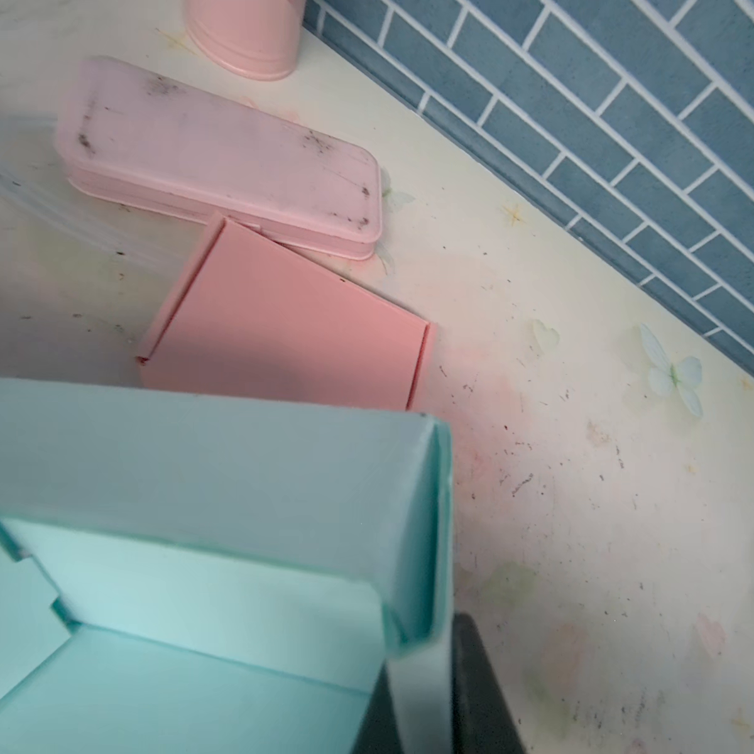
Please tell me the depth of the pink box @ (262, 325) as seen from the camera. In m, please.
Roughly 0.252m from the viewpoint.
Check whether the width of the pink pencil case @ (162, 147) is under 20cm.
Yes
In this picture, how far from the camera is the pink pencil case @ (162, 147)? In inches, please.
Close to 10.8in.
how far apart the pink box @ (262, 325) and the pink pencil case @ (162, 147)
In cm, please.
Just about 13.5cm.
